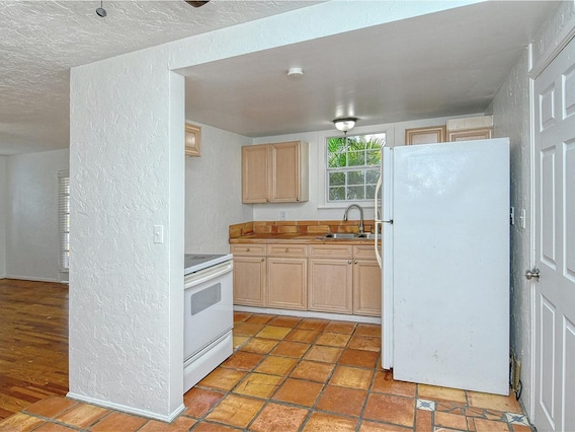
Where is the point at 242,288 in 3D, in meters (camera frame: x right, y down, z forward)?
(-0.52, 0.84, 4.12)

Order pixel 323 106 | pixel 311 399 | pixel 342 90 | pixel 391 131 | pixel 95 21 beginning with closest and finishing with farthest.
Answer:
pixel 95 21 → pixel 311 399 → pixel 342 90 → pixel 323 106 → pixel 391 131

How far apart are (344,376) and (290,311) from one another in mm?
1501

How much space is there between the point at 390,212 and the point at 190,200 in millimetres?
2107

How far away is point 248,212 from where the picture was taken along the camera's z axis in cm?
474

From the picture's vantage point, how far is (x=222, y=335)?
281 centimetres

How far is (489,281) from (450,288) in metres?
0.23

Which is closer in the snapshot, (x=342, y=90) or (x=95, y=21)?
(x=95, y=21)

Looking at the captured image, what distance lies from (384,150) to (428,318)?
119 cm

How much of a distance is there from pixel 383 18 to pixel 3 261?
801 centimetres

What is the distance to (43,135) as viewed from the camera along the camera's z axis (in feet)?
15.8

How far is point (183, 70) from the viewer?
2.15 meters

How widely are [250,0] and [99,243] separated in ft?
5.61

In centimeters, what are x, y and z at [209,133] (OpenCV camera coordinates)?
(-87, -91, 392)

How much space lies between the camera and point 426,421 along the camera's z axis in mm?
1991

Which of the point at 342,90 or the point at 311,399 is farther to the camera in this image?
the point at 342,90

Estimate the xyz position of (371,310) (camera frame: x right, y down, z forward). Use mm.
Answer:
(861, 974, 3623)

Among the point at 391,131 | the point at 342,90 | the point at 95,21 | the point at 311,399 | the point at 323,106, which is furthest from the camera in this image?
the point at 391,131

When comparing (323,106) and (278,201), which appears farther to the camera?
(278,201)

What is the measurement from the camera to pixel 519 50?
1.99 metres

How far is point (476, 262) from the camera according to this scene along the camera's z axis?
7.42ft

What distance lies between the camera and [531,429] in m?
1.90

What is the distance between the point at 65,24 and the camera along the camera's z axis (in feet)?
6.05
